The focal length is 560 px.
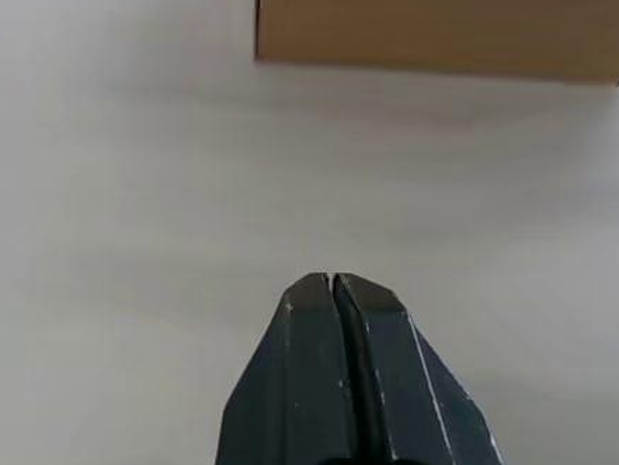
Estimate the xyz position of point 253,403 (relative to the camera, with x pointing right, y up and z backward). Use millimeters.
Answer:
(-7, -20, -64)

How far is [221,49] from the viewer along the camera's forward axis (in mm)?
227

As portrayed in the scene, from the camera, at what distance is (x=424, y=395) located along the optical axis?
62mm

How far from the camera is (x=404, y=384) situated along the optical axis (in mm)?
63

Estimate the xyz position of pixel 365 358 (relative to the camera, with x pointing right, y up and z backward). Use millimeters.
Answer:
(7, -15, -66)

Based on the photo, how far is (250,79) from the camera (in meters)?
0.22

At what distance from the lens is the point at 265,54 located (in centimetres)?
22.0

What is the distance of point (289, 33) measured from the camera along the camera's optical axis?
8.38 inches

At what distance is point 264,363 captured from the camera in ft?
0.23

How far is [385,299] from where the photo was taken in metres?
0.08

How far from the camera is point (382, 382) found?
2.46 inches
